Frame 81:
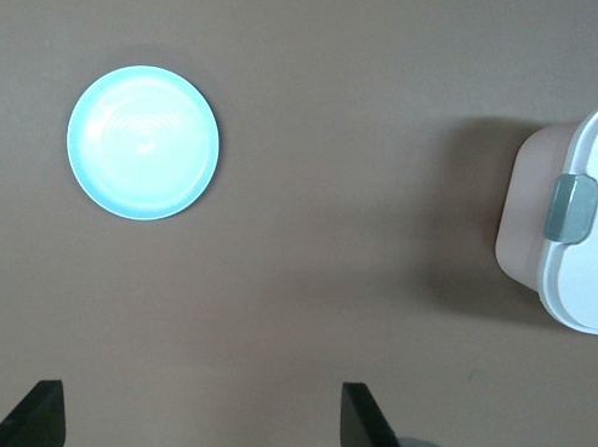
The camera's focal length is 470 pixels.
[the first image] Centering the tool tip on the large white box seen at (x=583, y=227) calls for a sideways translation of 34 cm to the right.
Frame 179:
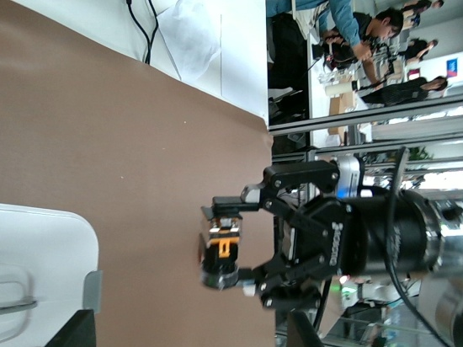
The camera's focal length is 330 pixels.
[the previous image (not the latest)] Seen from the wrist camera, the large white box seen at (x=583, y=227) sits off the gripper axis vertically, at 4 cm up.
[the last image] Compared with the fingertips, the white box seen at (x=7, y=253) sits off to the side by 24 cm to the left.
